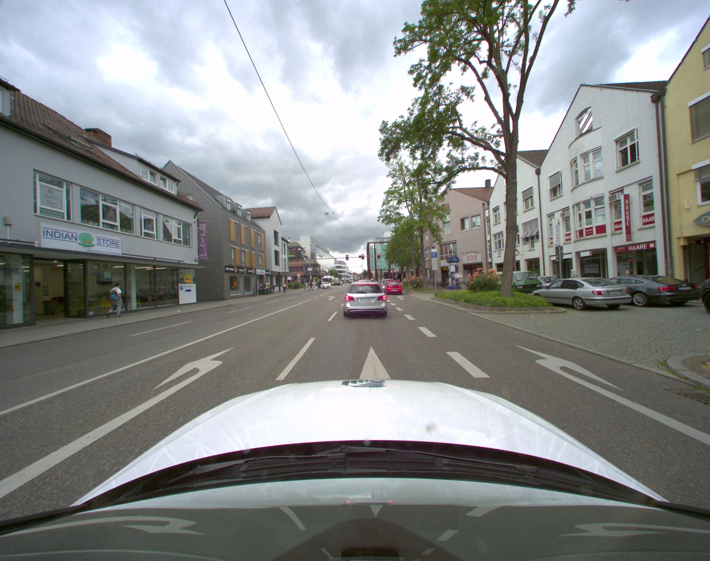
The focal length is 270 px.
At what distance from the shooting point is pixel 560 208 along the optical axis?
76.8 feet

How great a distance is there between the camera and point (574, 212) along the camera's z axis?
21.9 meters

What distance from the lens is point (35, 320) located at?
11.3m

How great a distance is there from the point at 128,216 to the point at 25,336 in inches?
488

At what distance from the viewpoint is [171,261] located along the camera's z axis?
19.2m

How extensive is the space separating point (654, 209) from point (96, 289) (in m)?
37.1

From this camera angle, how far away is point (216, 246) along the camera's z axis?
85.5 feet

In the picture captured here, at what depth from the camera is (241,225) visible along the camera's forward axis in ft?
99.1

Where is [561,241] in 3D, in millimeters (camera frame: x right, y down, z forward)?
(17901, -3285, 23634)

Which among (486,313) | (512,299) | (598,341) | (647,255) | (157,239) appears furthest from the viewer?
(647,255)

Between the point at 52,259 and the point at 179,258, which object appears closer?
the point at 52,259

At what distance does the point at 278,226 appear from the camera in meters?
44.1

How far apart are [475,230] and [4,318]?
44849 millimetres

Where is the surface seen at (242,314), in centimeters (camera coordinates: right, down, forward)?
(-577, 170, 1305)

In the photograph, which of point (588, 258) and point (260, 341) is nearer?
point (260, 341)

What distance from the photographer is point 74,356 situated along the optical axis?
19.0 feet

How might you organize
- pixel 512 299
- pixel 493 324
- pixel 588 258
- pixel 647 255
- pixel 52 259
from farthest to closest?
pixel 588 258, pixel 647 255, pixel 52 259, pixel 512 299, pixel 493 324

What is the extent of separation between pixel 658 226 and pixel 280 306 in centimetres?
2323

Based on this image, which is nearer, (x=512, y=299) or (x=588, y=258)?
(x=512, y=299)

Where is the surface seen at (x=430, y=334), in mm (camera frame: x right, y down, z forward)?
(1961, 1512, 7392)

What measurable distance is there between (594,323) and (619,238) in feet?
48.8

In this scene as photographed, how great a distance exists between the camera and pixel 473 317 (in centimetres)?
1052

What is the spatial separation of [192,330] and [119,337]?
6.31 feet
